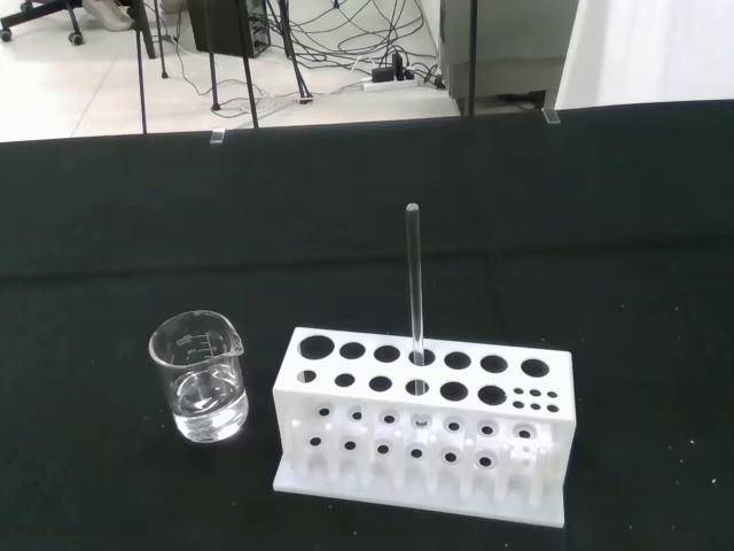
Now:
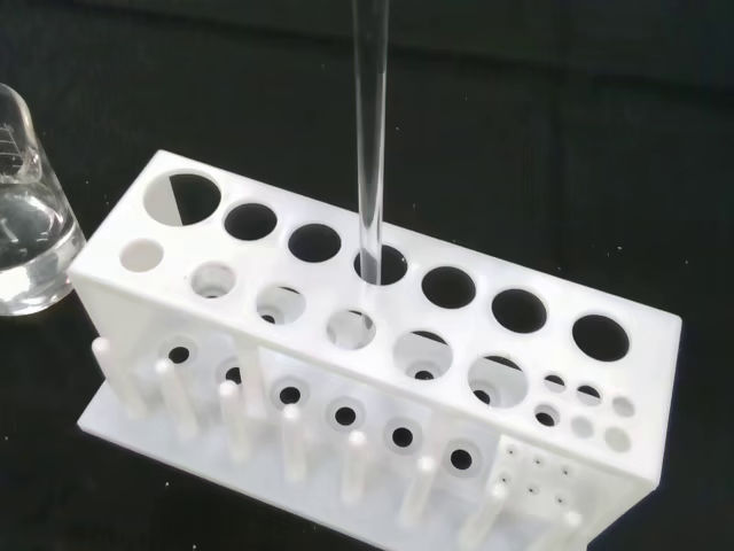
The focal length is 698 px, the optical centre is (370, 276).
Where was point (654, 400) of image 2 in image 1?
[565, 389]
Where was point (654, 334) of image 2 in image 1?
[559, 361]
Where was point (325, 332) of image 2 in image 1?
[405, 390]
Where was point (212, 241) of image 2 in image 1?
[338, 362]
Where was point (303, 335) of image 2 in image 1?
[396, 394]
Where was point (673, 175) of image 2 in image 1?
[564, 294]
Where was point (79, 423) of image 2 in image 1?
[274, 485]
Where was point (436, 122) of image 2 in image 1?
[421, 291]
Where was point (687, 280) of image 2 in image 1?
[585, 348]
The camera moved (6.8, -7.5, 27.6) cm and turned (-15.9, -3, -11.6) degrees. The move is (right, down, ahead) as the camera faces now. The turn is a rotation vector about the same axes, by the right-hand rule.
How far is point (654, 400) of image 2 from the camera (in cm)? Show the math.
Match in image 1: (565, 389)
Lens distortion: small
Without the rotation = (565, 389) rotated by (15.9, 3, 11.6) degrees = (595, 236)
Parallax in y = 236 − 400 = -164 px
Pixels from centre = 236 − 276 = -40 px
Depth = (focal length × move down − pixels from centre × move ahead) ÷ parallax = (698 × (-7.5) − (-40) × 27.6) ÷ (-164) = (-5235 − (-1104)) ÷ (-164) = -4131 ÷ (-164) = 25.2 cm
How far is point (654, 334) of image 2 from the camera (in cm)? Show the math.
Match in image 1: (559, 361)
Lens distortion: small
Without the rotation = (559, 361) rotated by (15.9, 3, 11.6) degrees = (597, 208)
Parallax in y = 208 − 334 = -126 px
Pixels from centre = 208 − 276 = -68 px
Depth = (focal length × move down − pixels from centre × move ahead) ÷ parallax = (698 × (-7.5) − (-68) × 27.6) ÷ (-126) = (-5235 − (-1876.8)) ÷ (-126) = -3358.2 ÷ (-126) = 26.7 cm
